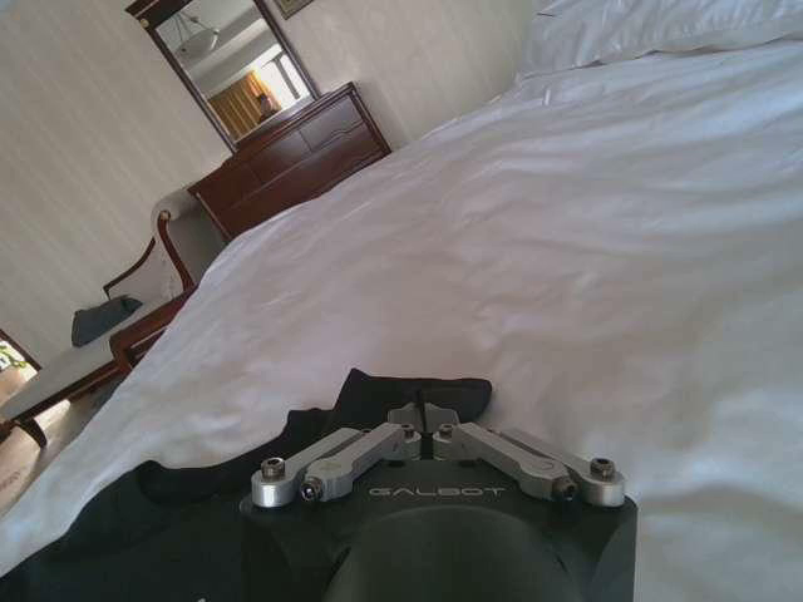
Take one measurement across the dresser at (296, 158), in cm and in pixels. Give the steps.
Physical size ≈ 109.4 cm
Endpoints: (207, 211), (370, 116)
Size in the image = √((370 − 207)² + (211 − 116)²) = 189 px
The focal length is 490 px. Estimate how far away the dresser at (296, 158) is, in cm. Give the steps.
Depth = focal length × physical size / size in the image = 490 × 109.4 / 189 = 283.6 cm
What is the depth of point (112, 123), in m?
3.036
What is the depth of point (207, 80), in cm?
293.3
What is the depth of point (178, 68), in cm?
288.8
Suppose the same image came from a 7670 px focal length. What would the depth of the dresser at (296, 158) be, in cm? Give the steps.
Depth = focal length × physical size / size in the image = 7670 × 109.4 / 189 = 4439.7 cm
